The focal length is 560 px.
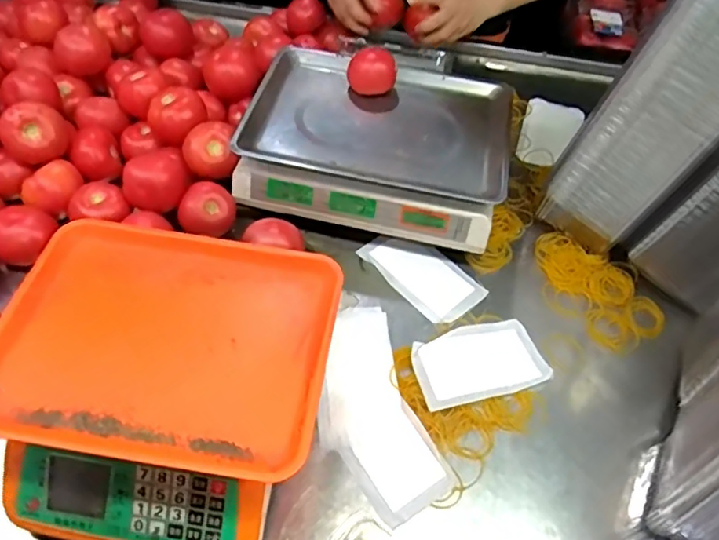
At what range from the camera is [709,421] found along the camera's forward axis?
0.495m

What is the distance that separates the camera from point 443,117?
789 millimetres

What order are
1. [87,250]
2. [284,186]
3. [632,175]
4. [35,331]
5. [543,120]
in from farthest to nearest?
[543,120]
[284,186]
[632,175]
[87,250]
[35,331]

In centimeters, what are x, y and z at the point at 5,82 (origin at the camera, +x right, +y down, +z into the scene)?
(-50.0, -26.5, 79.5)

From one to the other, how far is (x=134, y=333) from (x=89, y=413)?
3.24 inches

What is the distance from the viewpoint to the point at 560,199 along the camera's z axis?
740 millimetres

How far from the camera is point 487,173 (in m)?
0.715

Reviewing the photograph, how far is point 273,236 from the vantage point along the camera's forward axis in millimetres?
687

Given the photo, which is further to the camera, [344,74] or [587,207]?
[344,74]

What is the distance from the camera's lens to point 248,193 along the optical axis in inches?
28.99

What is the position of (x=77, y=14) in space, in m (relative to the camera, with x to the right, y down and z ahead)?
(-0.503, -0.455, 1.004)

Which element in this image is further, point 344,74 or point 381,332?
point 344,74

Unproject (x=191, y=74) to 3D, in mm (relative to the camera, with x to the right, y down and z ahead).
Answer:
(-261, -303, 875)

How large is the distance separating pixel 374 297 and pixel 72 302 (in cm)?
33.8

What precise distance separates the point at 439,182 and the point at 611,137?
0.203 m

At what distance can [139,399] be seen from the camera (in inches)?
19.60

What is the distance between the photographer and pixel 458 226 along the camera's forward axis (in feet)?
2.321

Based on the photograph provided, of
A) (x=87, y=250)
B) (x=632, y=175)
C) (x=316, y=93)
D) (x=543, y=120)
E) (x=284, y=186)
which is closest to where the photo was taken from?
(x=87, y=250)

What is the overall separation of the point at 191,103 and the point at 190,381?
42.8 cm

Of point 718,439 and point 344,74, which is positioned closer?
point 718,439

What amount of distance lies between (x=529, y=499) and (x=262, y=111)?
56.4 cm

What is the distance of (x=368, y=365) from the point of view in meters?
0.640

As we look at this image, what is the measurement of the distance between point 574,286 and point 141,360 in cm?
53.6
